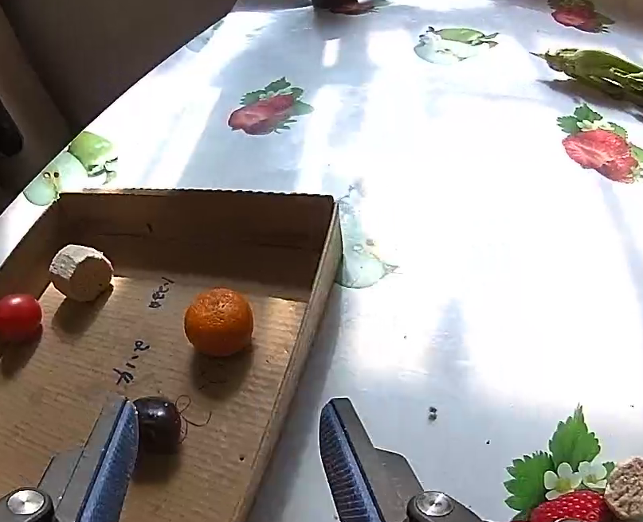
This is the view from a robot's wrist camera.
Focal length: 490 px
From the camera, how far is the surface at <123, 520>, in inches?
Maybe 7.0 in.
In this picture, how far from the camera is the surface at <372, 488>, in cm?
8.2 cm, roughly.
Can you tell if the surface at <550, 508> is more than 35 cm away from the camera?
no
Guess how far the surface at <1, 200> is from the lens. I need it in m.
The depth is 1.355 m.
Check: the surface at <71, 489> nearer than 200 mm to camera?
yes
